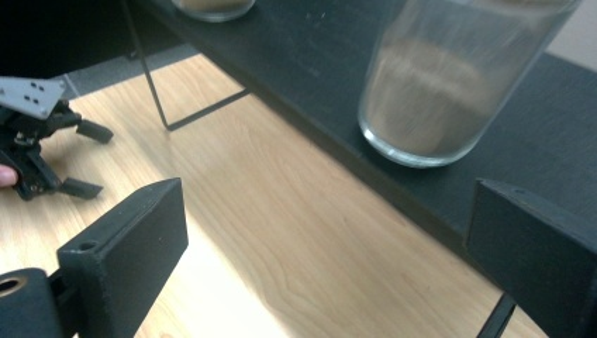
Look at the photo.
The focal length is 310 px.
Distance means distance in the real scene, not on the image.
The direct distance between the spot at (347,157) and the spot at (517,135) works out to 0.092 m.
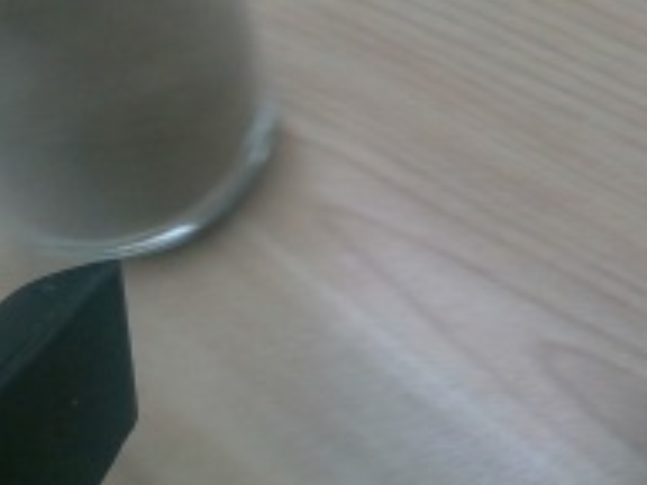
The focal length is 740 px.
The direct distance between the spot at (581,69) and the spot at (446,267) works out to 0.058 m.
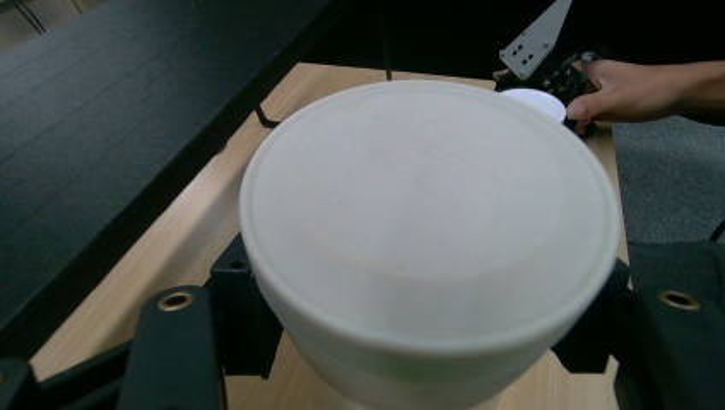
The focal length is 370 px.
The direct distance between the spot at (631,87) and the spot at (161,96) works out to 0.414 m.
